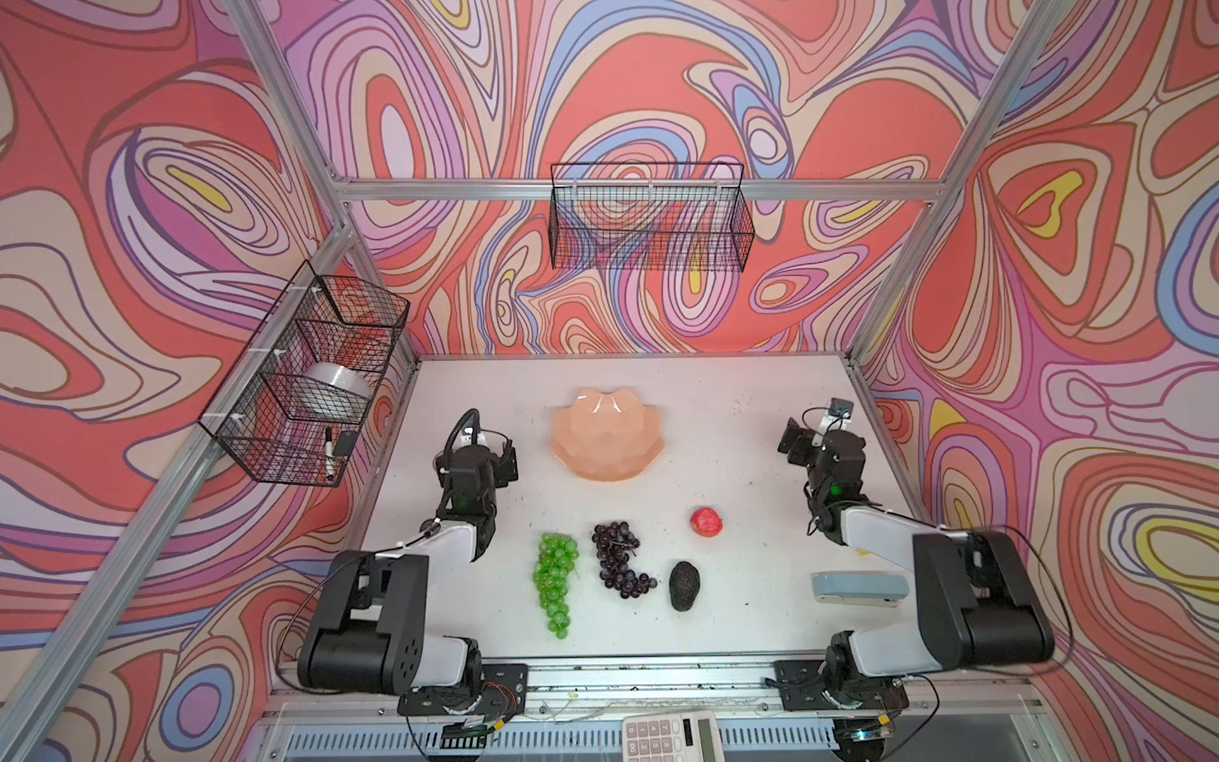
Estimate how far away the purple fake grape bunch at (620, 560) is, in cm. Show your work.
Real size ≈ 13.8 cm
Edges: (605, 524), (635, 597)
Apparent size = √((635 - 605)² + (597 - 524)²) = 79 px
Focal length ≈ 470 px
Distance = focal length · real size / apparent size = 470 · 13.8 / 79 = 82.1 cm
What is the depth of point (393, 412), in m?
1.173
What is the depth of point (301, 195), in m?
0.844
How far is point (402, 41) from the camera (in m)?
0.755
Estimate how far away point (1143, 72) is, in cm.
59.1
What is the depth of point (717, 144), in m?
0.885
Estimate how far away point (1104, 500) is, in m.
0.640
